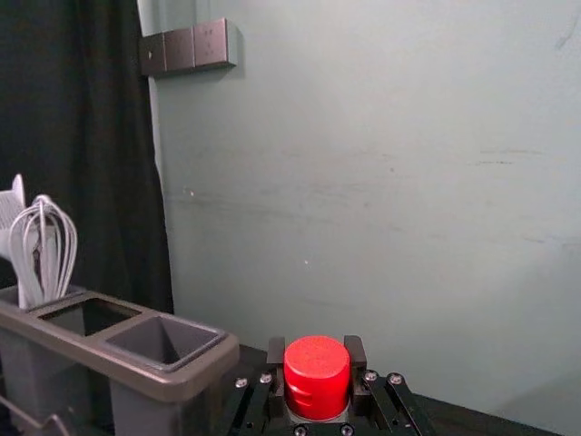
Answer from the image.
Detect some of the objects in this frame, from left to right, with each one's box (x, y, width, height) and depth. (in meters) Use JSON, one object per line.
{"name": "black curtain", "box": [0, 0, 172, 312], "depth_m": 0.812}
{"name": "gray utensil holder", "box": [0, 288, 238, 148], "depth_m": 0.191}
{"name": "white whisk", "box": [9, 195, 68, 113], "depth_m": 0.292}
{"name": "wall light switch", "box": [139, 34, 27, 41], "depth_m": 0.839}
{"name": "wall light switch", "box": [163, 27, 32, 46], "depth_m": 0.799}
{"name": "wall light switch", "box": [194, 18, 43, 49], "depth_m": 0.758}

